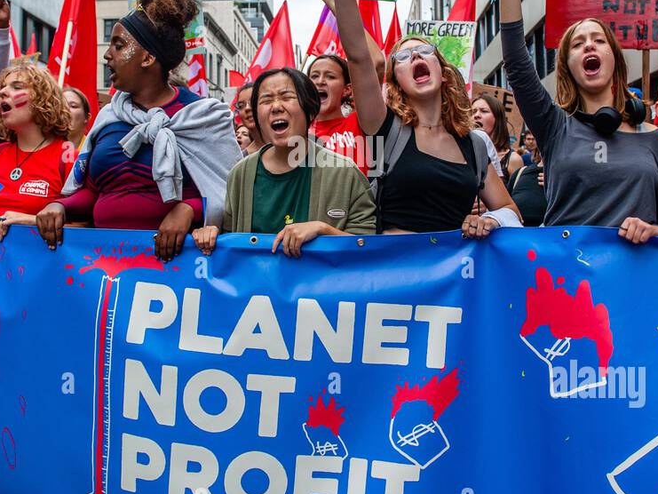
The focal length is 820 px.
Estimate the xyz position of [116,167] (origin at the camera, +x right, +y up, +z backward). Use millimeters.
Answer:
(-877, 330, -3395)

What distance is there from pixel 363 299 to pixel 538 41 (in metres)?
23.7

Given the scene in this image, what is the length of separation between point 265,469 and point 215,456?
189 millimetres

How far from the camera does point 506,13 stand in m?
3.33

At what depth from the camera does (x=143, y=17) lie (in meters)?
3.52

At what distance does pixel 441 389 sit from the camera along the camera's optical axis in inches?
111

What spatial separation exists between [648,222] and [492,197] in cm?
63

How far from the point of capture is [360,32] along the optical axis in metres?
3.25

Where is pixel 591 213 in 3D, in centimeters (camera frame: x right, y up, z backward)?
(97, 12, -304)

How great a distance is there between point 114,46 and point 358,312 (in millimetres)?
1592

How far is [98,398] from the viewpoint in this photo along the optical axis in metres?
3.10

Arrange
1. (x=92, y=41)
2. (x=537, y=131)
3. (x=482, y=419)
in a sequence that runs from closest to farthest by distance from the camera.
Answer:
(x=482, y=419)
(x=537, y=131)
(x=92, y=41)

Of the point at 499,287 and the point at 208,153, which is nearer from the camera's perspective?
the point at 499,287

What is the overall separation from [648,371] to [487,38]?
34851mm

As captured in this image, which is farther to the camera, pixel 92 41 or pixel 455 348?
pixel 92 41

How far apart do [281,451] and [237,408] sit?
217mm

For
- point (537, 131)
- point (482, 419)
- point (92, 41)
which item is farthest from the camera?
point (92, 41)

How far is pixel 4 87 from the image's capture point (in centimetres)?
380

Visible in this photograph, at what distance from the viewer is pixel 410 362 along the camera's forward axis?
285cm

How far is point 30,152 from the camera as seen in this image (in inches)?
151

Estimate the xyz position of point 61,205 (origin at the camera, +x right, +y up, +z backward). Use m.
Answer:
(-1.08, 0.17, -3.33)

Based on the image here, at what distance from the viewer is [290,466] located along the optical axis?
2897 millimetres

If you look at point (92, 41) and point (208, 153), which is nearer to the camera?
point (208, 153)
